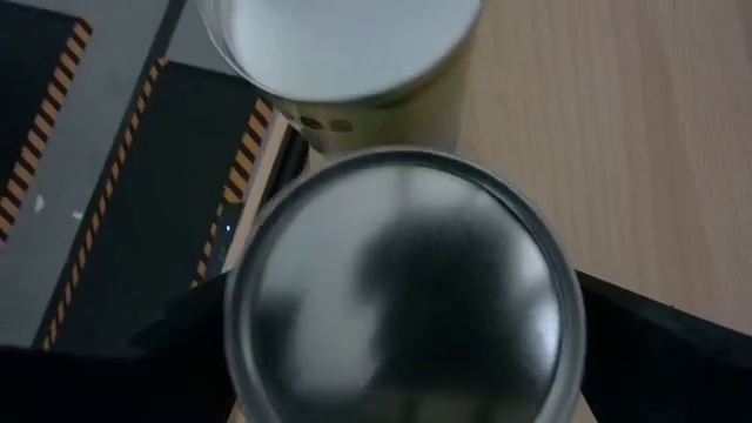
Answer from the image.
teleop check: sideways distance from claw to the silvery lid at 322,51?
a: 22 mm to the right
b: 22 mm to the left
b

Measure the sideways offset of the can at 356,64 from the jaws.
15 mm to the left

How far is the shiny lid at 403,306 from where the fingertips are?
a: 16 mm
b: 40 mm
c: 25 mm
b

